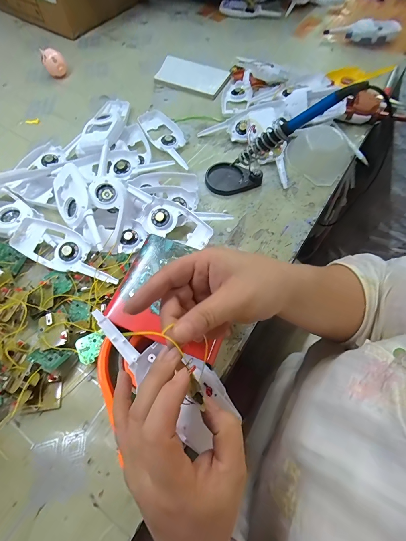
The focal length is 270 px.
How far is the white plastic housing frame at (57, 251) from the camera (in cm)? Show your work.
Edges: (14, 232), (118, 281)
Real size ≈ 15.8 cm
Size in pixels = √((118 − 14)² + (281 − 232)²) = 115 px
Distance = focal length × real size / size in pixels = 270 × 15.8 / 115 = 37.1 cm
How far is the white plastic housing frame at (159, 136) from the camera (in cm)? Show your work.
Edges: (138, 117), (188, 168)
Real size ≈ 13.4 cm
Size in pixels = √((188 − 138)² + (168 − 117)²) = 71 px
Distance = focal length × real size / size in pixels = 270 × 13.4 / 71 = 51.0 cm
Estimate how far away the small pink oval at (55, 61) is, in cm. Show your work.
Edges: (44, 49), (64, 77)
Real size ≈ 7.6 cm
Size in pixels = √((64 − 44)² + (77 − 49)²) = 34 px
Distance = focal length × real size / size in pixels = 270 × 7.6 / 34 = 60.4 cm
